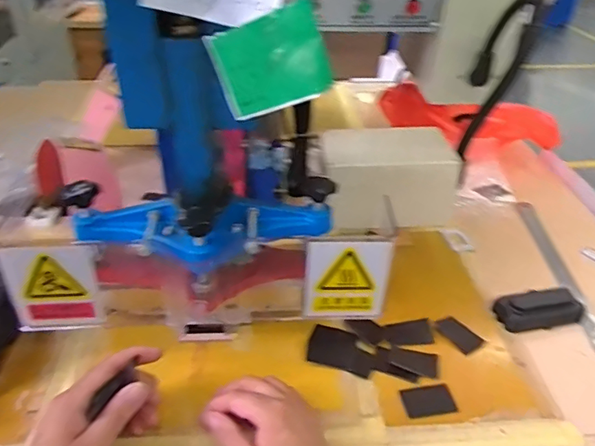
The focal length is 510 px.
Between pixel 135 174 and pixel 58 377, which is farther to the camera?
pixel 135 174

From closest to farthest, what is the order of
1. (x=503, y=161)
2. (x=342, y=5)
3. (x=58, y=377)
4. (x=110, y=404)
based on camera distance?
(x=110, y=404), (x=58, y=377), (x=342, y=5), (x=503, y=161)

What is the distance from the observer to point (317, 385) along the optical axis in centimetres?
53.5

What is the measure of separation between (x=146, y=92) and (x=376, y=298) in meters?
0.305

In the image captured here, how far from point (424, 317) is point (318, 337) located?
136 millimetres

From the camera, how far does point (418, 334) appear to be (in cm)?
60.4

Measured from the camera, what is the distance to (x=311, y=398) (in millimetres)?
519

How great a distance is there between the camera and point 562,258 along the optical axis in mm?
757

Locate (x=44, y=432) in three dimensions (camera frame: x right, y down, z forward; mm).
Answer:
(-206, 170, 416)

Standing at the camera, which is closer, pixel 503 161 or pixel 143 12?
pixel 143 12

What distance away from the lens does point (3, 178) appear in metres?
0.776

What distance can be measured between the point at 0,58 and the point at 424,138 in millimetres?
1255

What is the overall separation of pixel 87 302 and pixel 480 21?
60.6cm

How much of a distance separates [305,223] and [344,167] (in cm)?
8.9

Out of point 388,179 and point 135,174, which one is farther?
point 135,174

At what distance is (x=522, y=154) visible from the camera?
1.006 m

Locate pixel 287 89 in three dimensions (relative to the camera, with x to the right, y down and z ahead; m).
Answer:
(-0.007, -0.096, 0.363)

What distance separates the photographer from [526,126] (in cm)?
93.2

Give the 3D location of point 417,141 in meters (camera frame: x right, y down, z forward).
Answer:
(0.152, -0.103, 0.642)

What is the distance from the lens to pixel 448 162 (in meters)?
0.597

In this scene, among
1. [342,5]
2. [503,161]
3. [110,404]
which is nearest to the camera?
[110,404]

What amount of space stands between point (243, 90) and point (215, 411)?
0.956 feet

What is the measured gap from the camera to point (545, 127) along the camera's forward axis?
91.6 centimetres
